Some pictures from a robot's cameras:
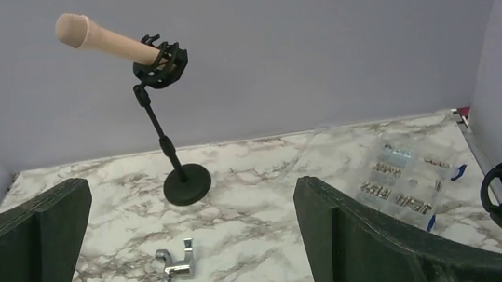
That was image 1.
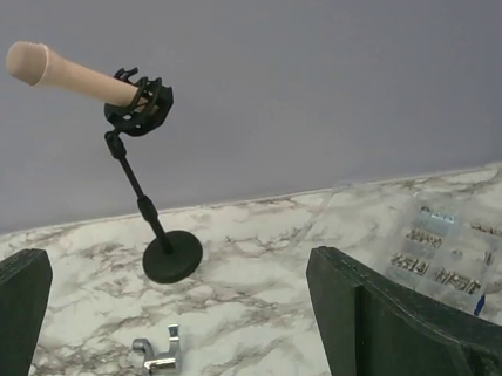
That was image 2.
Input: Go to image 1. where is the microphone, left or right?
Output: left
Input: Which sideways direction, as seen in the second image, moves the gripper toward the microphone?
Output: left
